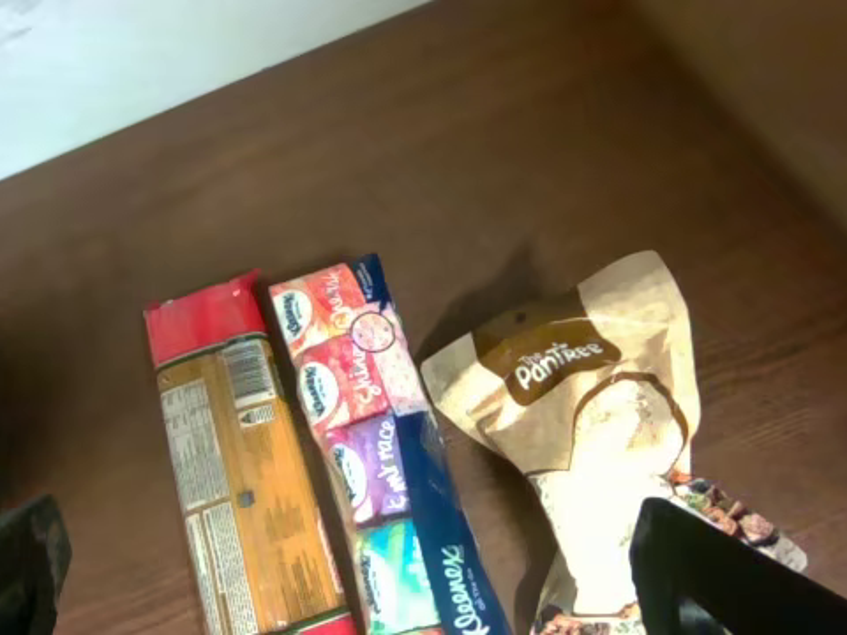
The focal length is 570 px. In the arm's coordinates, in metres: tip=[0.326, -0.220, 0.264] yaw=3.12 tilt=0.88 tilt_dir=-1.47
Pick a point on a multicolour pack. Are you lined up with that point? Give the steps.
Multicolour pack: at (420, 574)
Where the gripper would land, going straight down: (416, 564)
Offset right in the picture ≈ 0.002 m
Offset up in the picture ≈ -0.005 m
Picture right, in the arm's axes = (cos(yaw), sin(yaw)) = (cos(3.12), sin(3.12)) = (-1.000, 0.022)
Picture up, in the arm's axes = (-sin(yaw), cos(yaw)) = (-0.022, -1.000)
Move = offset right × picture right + offset up × picture up = 0.002 × (-1.000, 0.022) + (-0.005) × (-0.022, -1.000) = (-0.002, 0.005) m
New position = tip + move = (0.326, -0.220) + (-0.002, 0.005) = (0.324, -0.215) m
Distance to move = √((-0.002)² + 0.005²) = 0.005 m
Lined up (within 0.02 m)? 0.005 < 0.02, so yes
